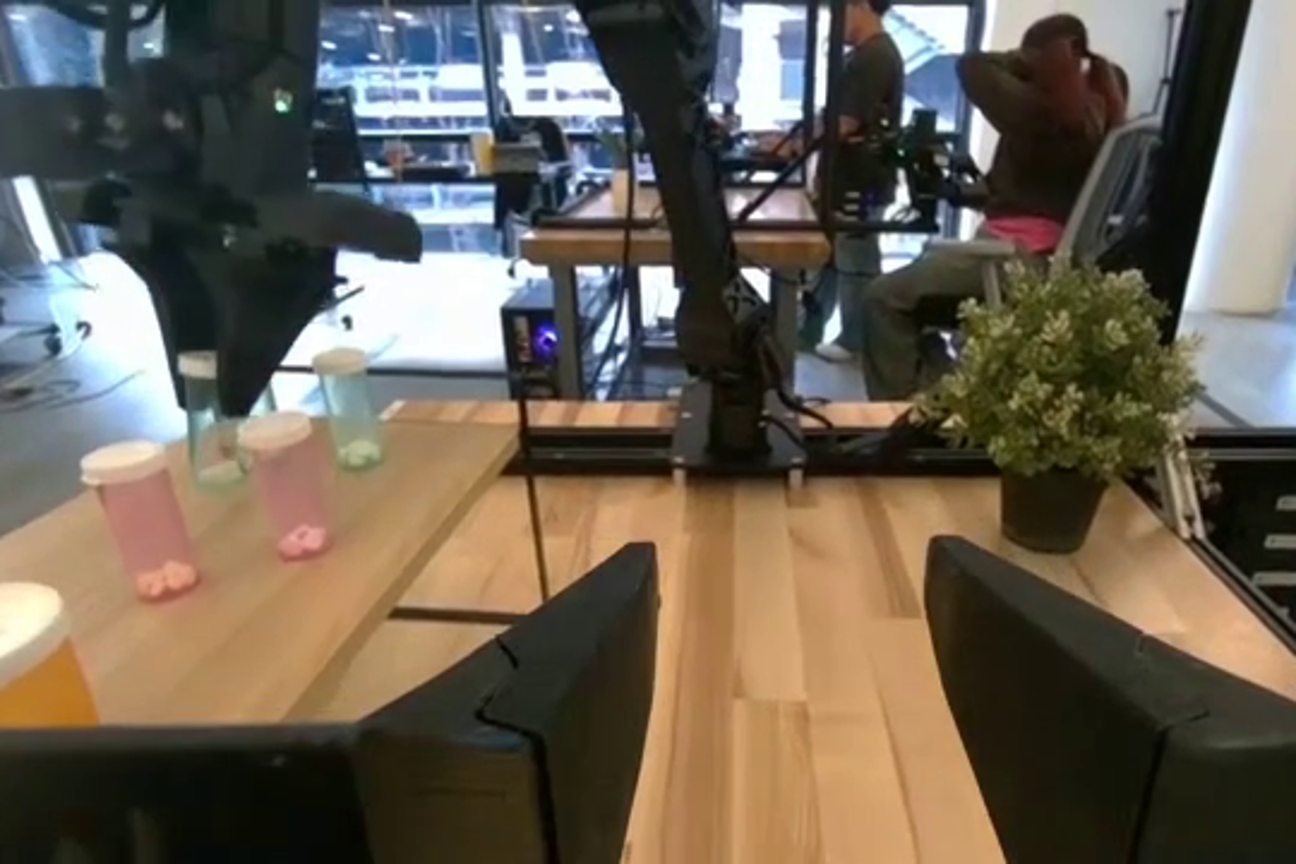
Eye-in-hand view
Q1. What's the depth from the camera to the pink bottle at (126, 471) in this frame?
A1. Approx. 28.9 cm

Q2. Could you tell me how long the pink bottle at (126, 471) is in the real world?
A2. Approx. 6.3 cm

